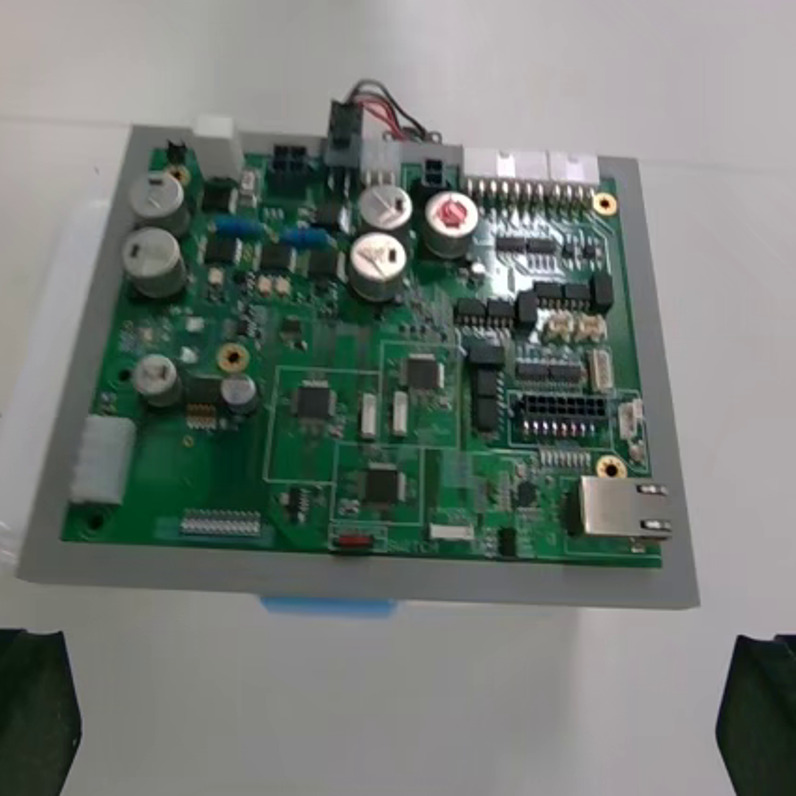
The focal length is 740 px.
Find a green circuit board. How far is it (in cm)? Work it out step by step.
Position in the image: (472, 429)
Opposite edges: (107, 342), (638, 372)
Size in the image = √((638 - 107)² + (372 - 342)²) = 532 px
Physical size ≈ 17.0 cm
Distance = focal length × physical size / size in the image = 740 × 17.0 / 532 = 23.6 cm
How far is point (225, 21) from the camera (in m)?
0.502
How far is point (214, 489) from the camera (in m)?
0.213
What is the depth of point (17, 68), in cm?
46.8
